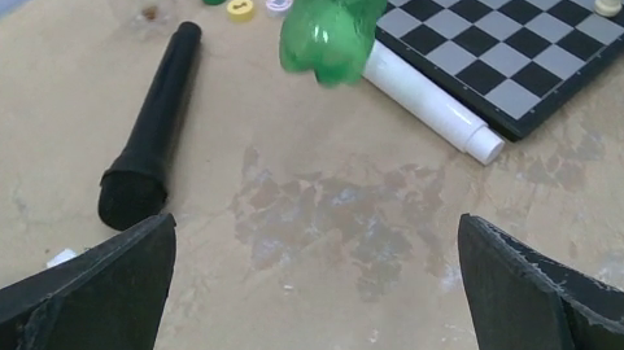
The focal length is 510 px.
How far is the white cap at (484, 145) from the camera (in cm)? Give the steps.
True span ≈ 2.7 cm
Edge pixels: (471, 135), (497, 156)
Apparent span = √((497 - 471)² + (156 - 135)²) = 33 px
Depth = focal length · true span / apparent span = 510 · 2.7 / 33 = 41.7 cm
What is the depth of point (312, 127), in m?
0.453
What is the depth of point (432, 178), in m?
0.416
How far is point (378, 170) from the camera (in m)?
0.422
